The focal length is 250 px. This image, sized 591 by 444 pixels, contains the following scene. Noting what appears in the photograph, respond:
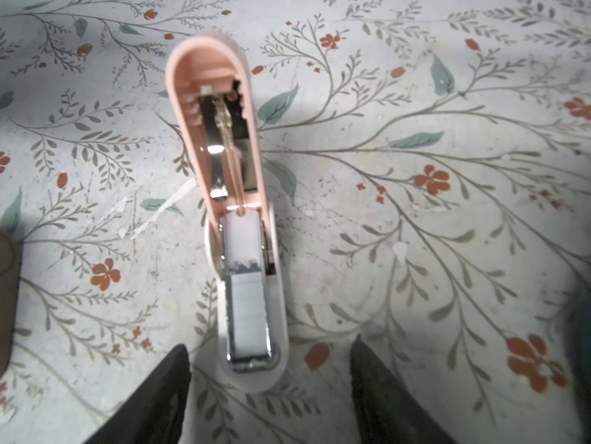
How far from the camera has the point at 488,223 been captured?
0.122m

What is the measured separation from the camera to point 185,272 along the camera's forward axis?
111mm

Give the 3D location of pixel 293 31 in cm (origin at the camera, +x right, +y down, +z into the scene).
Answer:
(-0.2, -12.0, 16.6)

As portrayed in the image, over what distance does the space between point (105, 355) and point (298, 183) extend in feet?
0.367

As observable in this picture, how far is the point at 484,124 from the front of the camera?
0.461 feet

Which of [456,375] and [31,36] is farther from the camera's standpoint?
[31,36]

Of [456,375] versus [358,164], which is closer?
[456,375]

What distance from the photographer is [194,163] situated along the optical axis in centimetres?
7.8

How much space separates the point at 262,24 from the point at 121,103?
107 mm

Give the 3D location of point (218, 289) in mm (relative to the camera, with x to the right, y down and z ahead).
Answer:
(-33, 27, 103)

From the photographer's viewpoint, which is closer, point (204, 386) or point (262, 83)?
point (204, 386)

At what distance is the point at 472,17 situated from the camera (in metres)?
0.169

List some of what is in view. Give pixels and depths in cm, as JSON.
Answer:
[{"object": "silvery strip", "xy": [248, 307], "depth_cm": 9.1}, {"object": "pink lid", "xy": [212, 115], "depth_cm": 7.5}]

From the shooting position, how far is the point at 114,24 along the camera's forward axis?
0.170 meters

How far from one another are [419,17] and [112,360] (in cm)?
25.0

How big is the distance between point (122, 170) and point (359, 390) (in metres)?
0.148

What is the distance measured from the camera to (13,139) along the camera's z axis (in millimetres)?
135

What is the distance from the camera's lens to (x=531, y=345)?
10.5cm
